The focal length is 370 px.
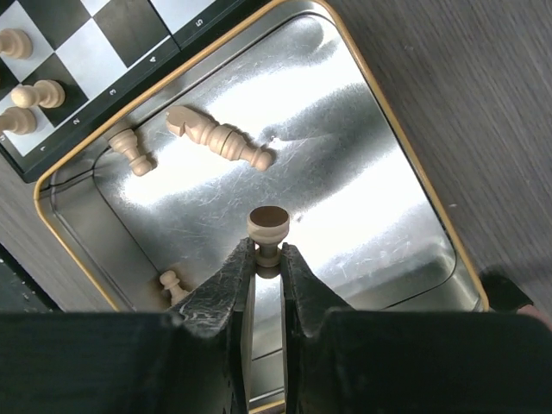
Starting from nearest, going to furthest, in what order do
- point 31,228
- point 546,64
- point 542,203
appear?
point 546,64, point 542,203, point 31,228

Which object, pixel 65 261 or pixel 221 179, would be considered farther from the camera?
pixel 65 261

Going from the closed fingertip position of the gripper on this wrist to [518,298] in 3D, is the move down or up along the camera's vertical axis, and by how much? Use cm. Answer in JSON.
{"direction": "down", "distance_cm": 3.5}

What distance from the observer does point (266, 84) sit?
213 mm

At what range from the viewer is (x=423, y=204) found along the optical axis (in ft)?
0.732

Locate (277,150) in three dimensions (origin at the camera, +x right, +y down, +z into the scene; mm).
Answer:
(1, -34, 225)

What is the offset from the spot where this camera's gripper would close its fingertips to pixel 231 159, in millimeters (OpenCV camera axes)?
(-22, -45, 66)

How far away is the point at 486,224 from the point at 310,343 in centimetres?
21.6

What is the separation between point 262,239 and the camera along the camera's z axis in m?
0.134

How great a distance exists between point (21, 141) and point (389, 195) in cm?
23.3

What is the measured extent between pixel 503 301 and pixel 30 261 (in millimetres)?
331

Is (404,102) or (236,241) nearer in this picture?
(404,102)

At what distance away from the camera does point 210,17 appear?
0.193m

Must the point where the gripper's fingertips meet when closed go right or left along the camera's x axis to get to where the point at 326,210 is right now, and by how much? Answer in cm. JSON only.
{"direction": "right", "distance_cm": 3.5}

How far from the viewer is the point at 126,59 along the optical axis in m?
0.207

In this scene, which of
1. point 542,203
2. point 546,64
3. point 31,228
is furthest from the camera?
point 31,228

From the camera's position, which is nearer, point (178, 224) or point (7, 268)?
point (178, 224)

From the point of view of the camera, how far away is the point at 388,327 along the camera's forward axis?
0.033 meters

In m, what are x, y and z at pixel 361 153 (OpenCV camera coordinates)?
(0.050, -0.031, 0.218)

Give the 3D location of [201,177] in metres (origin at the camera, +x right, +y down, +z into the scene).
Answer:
(-0.047, -0.019, 0.237)

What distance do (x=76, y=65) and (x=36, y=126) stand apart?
1.92 inches

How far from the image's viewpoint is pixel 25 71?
0.716ft

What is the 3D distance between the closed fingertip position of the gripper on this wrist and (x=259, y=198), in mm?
90

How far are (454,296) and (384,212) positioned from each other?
7.5 centimetres

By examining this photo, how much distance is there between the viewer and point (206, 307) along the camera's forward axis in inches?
3.23

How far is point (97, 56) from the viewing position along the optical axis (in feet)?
0.686

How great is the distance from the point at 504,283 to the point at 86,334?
0.244m
